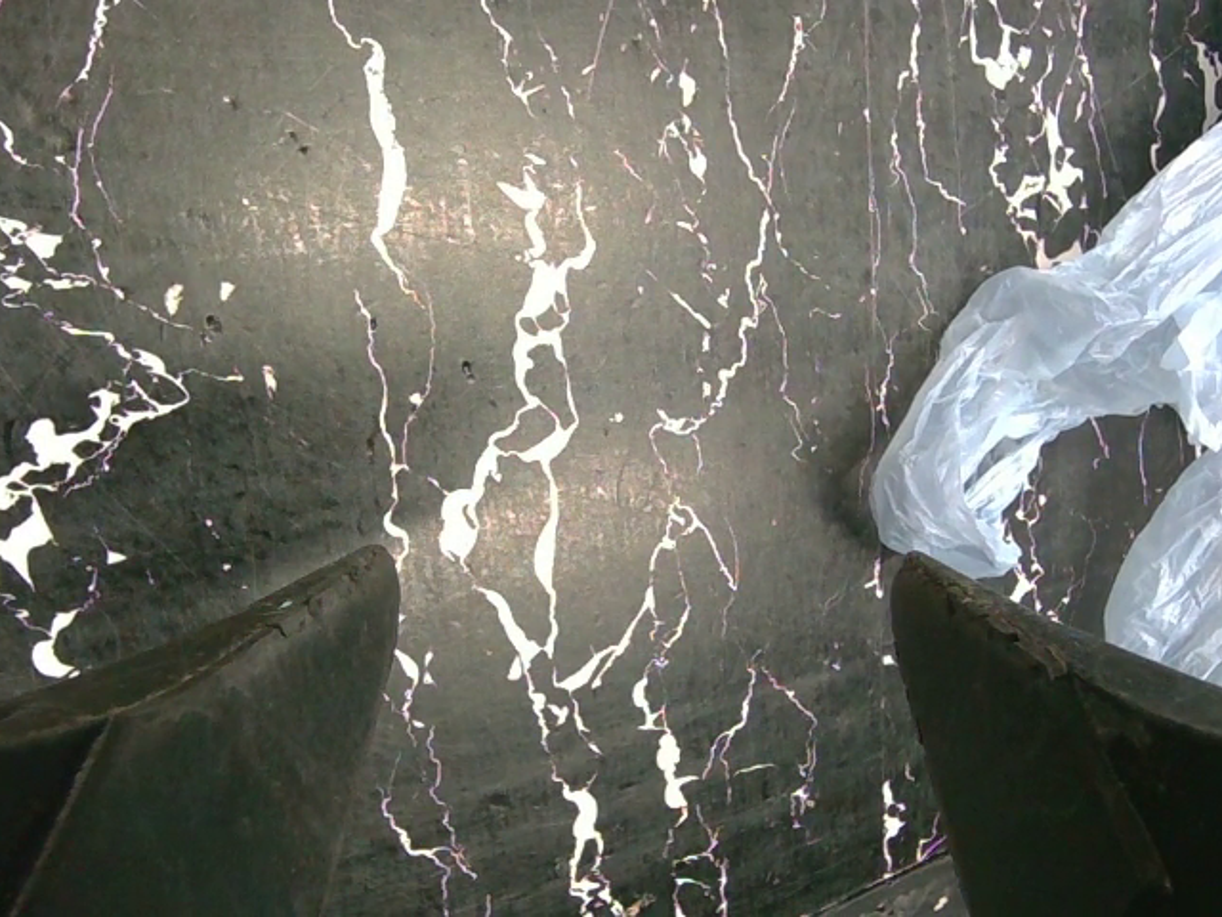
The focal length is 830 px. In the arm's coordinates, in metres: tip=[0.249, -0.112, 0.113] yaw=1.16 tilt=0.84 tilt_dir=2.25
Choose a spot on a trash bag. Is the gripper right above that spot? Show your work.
Trash bag: at (1213, 314)
Spot straight below the gripper: (484, 477)
Gap right in the image ≈ 0.268 m
Gap up in the image ≈ 0.050 m
Image right, in the arm's axes = (cos(yaw), sin(yaw)) = (cos(1.16), sin(1.16)) = (0.399, 0.917)
Image up, in the arm's axes = (-sin(yaw), cos(yaw)) = (-0.917, 0.399)
Move = gap right * image right + gap up * image up = 0.268 * (0.399, 0.917) + 0.050 * (-0.917, 0.399) = (0.061, 0.266) m
Goal = tip + move = (0.249, -0.112) + (0.061, 0.266) = (0.310, 0.154) m
Length of the move = sqrt(0.061^2 + 0.266^2) = 0.273 m
Lined up (within 0.02 m)? 0.273 >= 0.02, so no
